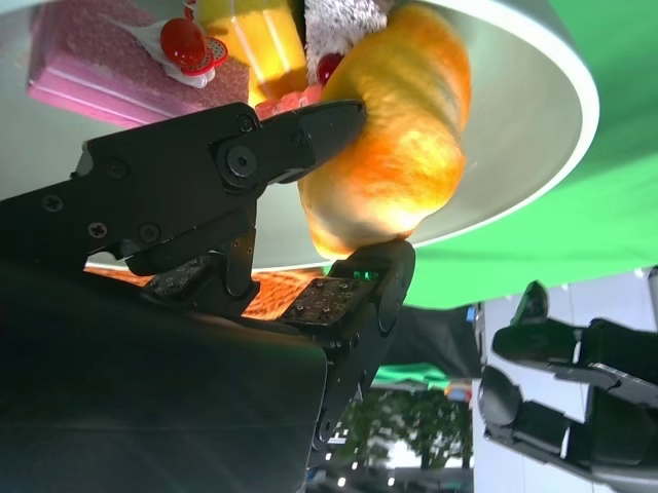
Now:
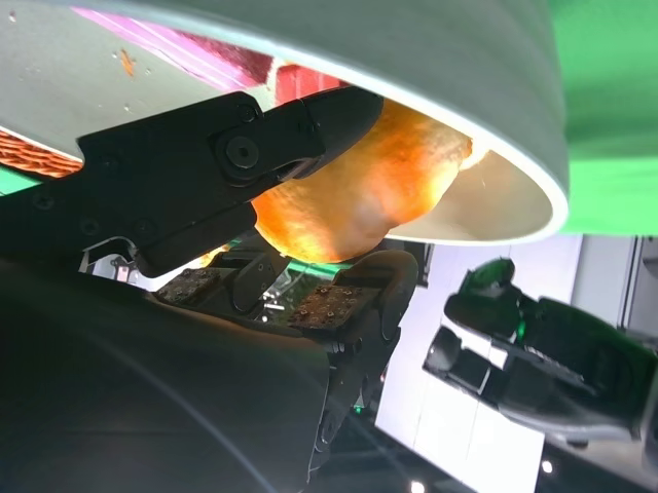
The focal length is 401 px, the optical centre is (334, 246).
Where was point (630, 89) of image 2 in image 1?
[609, 72]
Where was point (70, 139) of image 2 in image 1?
hidden
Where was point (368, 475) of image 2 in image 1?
out of view
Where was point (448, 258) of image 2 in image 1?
hidden
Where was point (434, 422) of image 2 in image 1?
out of view
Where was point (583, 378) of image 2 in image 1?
out of view
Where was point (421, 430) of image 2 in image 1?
out of view
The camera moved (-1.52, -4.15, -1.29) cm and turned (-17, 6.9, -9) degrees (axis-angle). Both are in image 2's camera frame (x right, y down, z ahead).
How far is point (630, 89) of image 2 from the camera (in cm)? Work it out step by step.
In image 1: (609, 72)
Lens distortion: small
Without the rotation = (609, 72) rotated by (17, -6.9, 9) degrees = (617, -21)
Parallax in y = -21 - 89 = -110 px
Pixels from centre = -21 - 246 = -267 px
Depth = (focal length * move down - pixels from centre * move ahead) / parallax = (401 * (-4.15) - (-267) * (-1.29)) / (-110) = (-1664.15 - 344.43) / (-110) = -2008.58 / (-110) = 18.3 cm
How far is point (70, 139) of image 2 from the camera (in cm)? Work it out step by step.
In image 1: hidden, so can't triangulate
Depth ~ 21.6 cm
